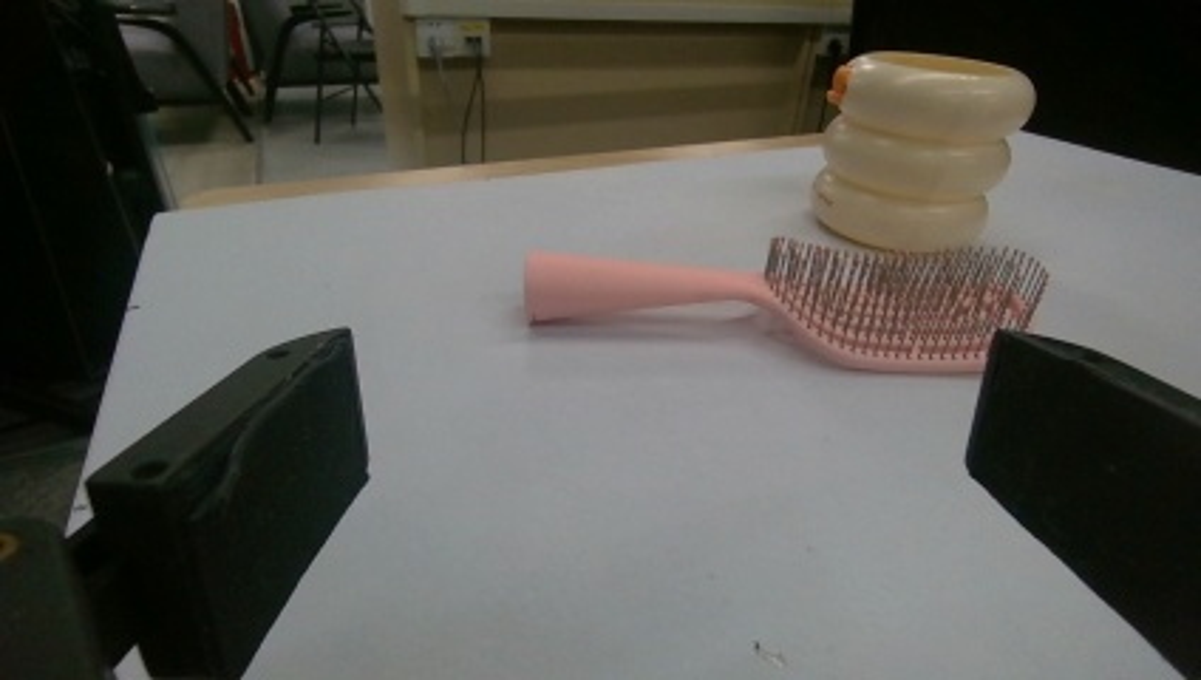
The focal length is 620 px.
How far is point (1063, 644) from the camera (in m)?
0.16
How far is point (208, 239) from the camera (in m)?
0.34
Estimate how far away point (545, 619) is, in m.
0.16
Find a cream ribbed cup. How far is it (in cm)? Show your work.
Pixel: (919, 148)
Edges: (827, 138), (1008, 166)
Size in the image = sqrt((1008 - 827)^2 + (166 - 138)^2) = 183 px
Physical size ≈ 9.9 cm
Distance = focal length * physical size / size in the image = 620 * 9.9 / 183 = 33.5 cm
